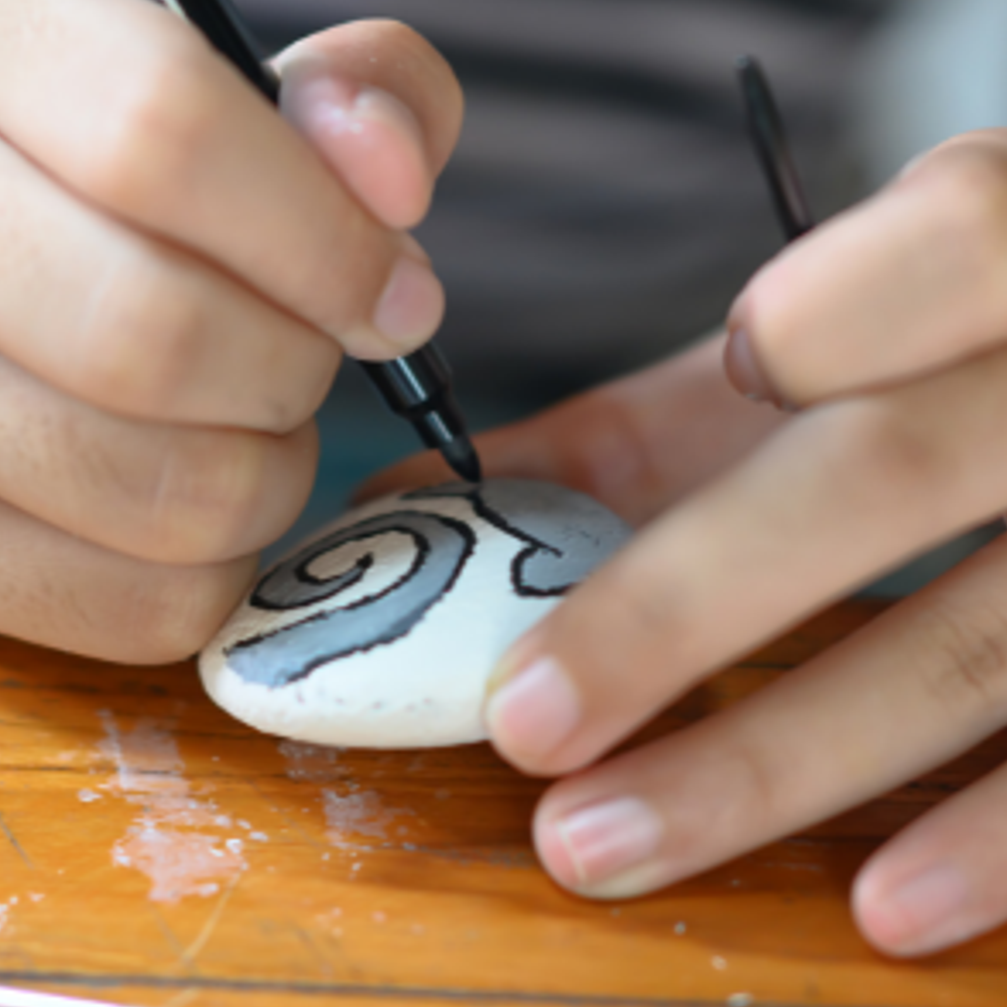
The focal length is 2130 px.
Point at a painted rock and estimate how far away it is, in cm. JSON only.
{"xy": [405, 614], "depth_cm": 21.0}
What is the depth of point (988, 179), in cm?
19.4
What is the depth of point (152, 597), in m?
0.219
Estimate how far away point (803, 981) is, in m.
0.191
